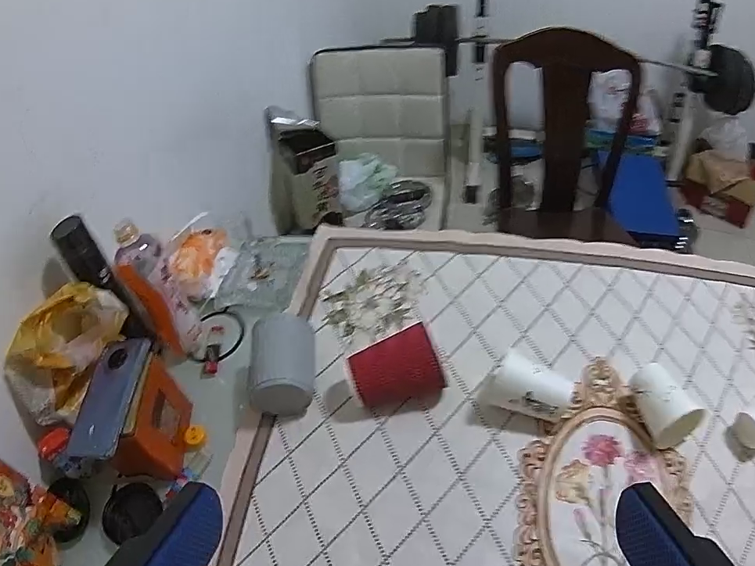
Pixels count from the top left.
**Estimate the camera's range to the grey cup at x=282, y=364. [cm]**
55.1 cm.

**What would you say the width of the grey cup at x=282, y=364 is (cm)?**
8.2 cm.

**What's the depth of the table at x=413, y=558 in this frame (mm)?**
474 mm.

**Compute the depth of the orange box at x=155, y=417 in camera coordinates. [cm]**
50.0 cm.

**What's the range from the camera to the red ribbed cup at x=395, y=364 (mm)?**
547 mm.

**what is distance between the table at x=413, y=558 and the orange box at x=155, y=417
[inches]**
13.2 in.

